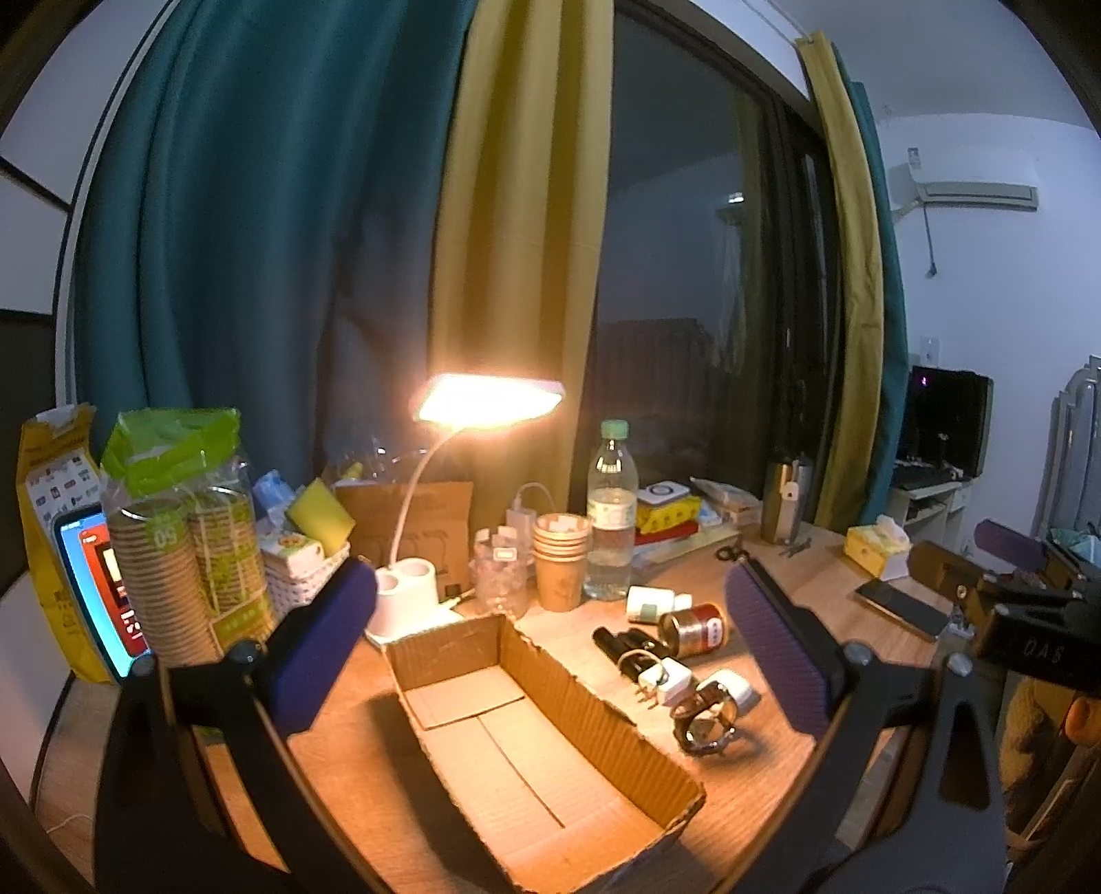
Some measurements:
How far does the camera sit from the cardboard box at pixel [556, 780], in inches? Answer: Approximately 9.7 in.
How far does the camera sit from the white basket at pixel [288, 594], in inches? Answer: Approximately 12.5 in.
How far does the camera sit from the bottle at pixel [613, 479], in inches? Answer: Approximately 19.6 in.
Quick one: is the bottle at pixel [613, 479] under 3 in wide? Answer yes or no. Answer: Yes.
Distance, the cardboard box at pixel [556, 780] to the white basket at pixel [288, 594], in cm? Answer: ~28.1 cm
